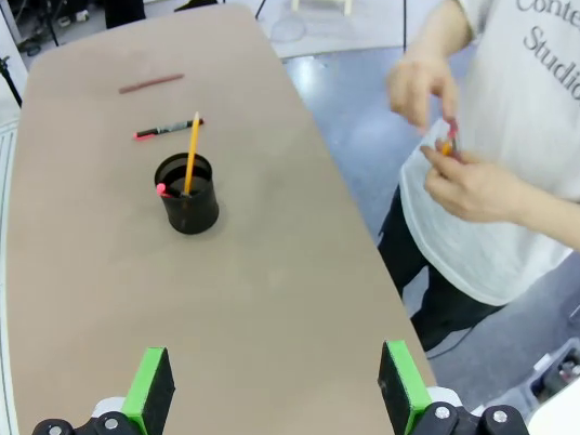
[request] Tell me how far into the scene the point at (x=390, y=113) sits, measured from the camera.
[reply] Close to 2.139 meters.
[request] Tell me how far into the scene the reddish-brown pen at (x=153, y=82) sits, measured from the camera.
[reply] Close to 0.772 meters.
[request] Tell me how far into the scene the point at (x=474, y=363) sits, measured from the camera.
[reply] Close to 1.403 meters.
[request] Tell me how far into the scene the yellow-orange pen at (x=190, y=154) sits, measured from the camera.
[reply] Close to 0.511 meters.
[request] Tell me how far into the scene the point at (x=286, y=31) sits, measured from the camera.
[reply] Close to 2.524 meters.
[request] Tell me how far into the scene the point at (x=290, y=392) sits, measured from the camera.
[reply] Close to 0.478 meters.
